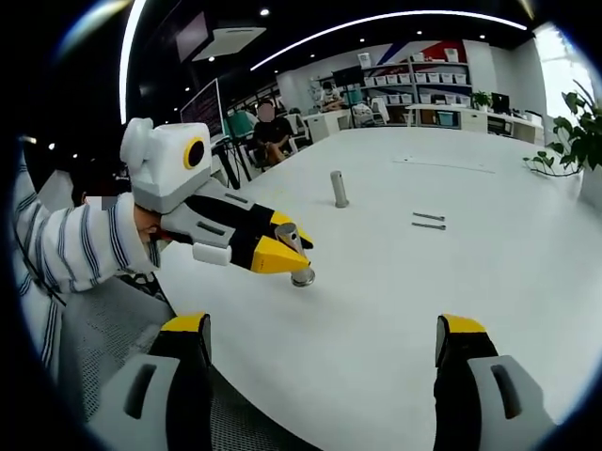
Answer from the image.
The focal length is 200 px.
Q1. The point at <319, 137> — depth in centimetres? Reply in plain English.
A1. It's roughly 337 cm from the lens.

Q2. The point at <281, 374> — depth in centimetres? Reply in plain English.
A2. It's roughly 15 cm from the lens.

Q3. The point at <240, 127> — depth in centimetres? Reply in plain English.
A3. It's roughly 164 cm from the lens.

